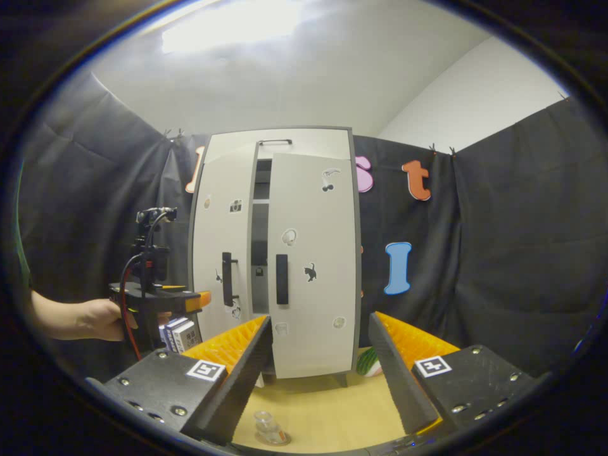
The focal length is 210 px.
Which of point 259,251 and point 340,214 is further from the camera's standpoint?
point 259,251

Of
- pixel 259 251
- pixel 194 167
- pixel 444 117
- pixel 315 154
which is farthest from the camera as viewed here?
pixel 444 117

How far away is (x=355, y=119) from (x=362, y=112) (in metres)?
0.172

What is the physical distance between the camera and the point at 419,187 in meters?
1.018

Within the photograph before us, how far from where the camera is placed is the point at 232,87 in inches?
62.08

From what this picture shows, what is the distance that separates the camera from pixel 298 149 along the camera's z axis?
646 mm

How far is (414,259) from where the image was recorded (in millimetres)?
969

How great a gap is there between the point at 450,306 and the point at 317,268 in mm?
1023

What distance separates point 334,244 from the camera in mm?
586

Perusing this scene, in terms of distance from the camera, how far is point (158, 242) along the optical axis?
2.994ft

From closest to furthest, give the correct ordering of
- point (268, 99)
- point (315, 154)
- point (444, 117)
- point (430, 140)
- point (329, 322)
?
point (329, 322) < point (315, 154) < point (444, 117) < point (430, 140) < point (268, 99)

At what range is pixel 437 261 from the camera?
95.2cm

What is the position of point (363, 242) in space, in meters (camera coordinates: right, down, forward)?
(0.296, 0.080, 0.971)

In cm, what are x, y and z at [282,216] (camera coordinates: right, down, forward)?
(-6.5, -3.9, 59.6)

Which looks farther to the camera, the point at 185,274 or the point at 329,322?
the point at 185,274

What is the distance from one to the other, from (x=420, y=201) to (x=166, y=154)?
154.3 centimetres

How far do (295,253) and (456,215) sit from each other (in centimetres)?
105.0

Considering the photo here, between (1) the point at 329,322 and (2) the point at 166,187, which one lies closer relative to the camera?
(1) the point at 329,322

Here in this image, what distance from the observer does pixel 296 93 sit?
1787mm

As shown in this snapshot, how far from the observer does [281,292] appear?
0.553 m

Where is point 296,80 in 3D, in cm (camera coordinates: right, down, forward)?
(-11.1, -173.5, 157.3)

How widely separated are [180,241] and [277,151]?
0.747 metres

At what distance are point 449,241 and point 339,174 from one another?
86.6 cm
